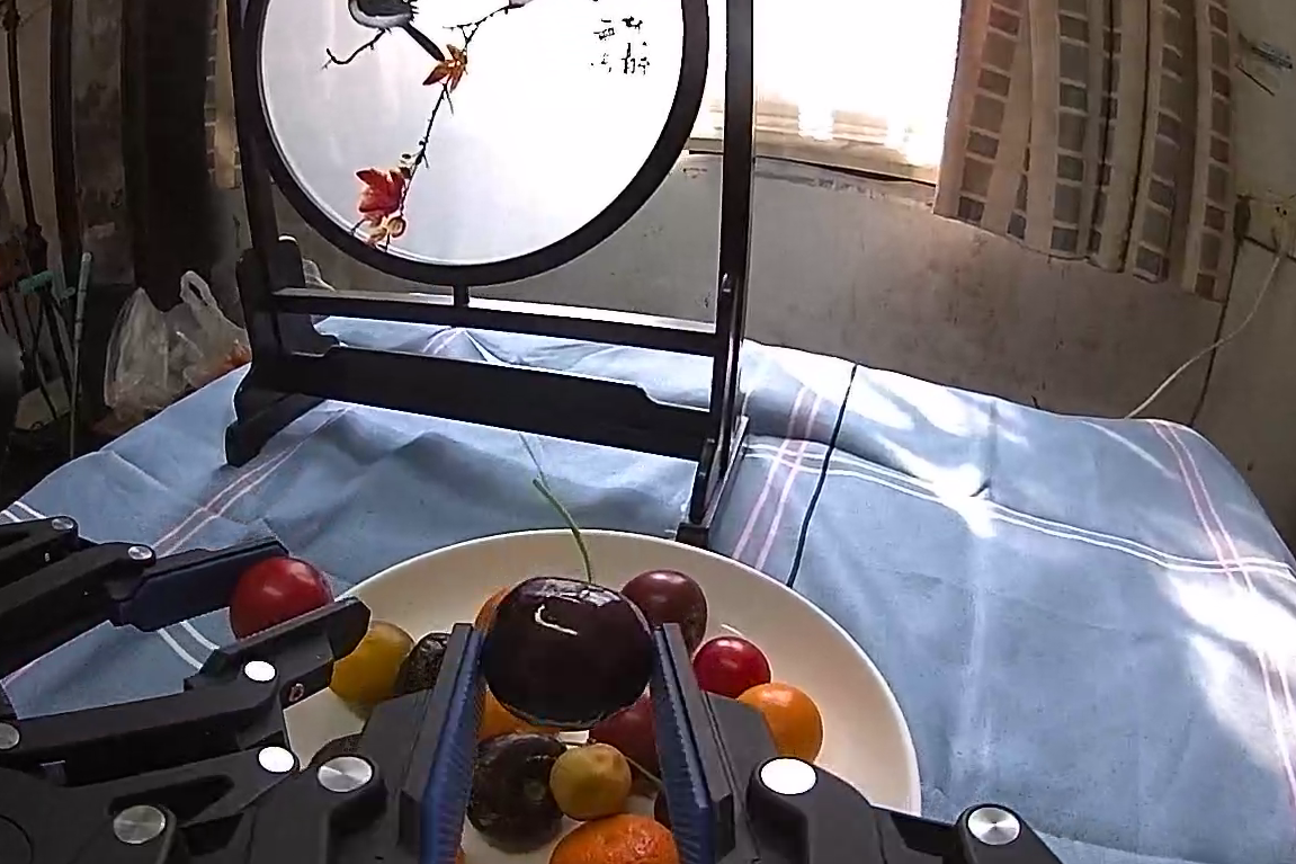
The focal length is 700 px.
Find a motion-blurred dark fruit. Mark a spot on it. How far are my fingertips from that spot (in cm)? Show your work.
Where the fingertips would meet: at (574, 661), depth ≈ 12.9 cm
Motion-blurred dark fruit: at (566, 650), depth ≈ 11.6 cm
Ahead = object depth - fingertip depth = 11.6 - 12.9 = -1.3 cm
Right of the fingertips ≈ -0.1 cm
Down from the fingertips ≈ -0.5 cm
Total distance = √(ahead² + right² + down²) = √((-1.3)² + (-0.1)² + (-0.5)²) = 1.4 cm
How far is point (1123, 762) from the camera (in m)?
0.222
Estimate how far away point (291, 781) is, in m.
0.074
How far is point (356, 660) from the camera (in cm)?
25.9
